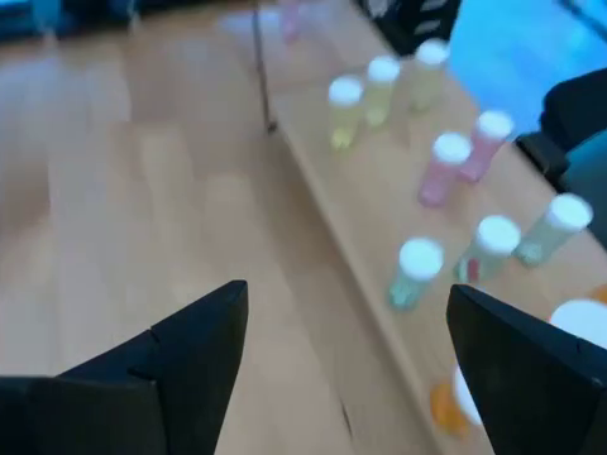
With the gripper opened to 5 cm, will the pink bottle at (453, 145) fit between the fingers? Yes
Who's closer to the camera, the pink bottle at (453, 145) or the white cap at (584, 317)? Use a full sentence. Between the pink bottle at (453, 145) and the white cap at (584, 317), the one closer to the camera is the white cap.
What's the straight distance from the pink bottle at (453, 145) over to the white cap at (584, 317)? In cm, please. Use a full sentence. Going straight from the pink bottle at (453, 145) to the white cap at (584, 317) covers 14.2 cm.
